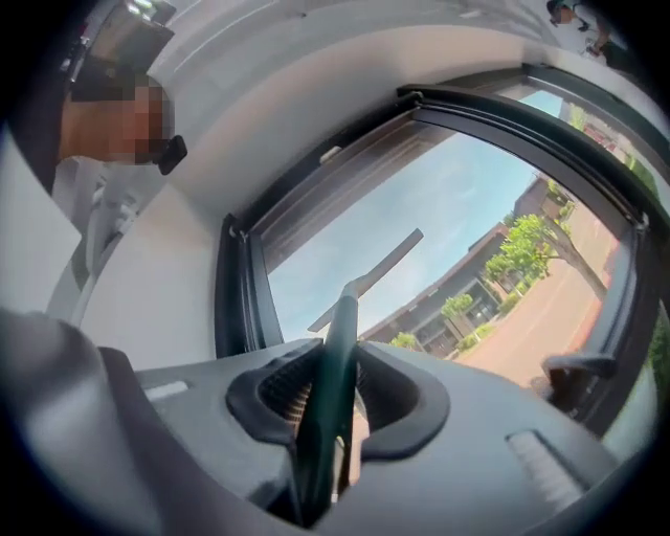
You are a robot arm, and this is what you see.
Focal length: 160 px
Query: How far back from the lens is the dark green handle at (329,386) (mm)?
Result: 77 mm from the camera.
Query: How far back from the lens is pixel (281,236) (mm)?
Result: 571 mm from the camera.
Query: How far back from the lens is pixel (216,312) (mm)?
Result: 290 mm from the camera.
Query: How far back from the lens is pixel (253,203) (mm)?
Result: 452 mm from the camera.
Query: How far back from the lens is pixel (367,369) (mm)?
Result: 80 mm from the camera.
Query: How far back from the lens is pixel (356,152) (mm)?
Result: 471 mm from the camera.
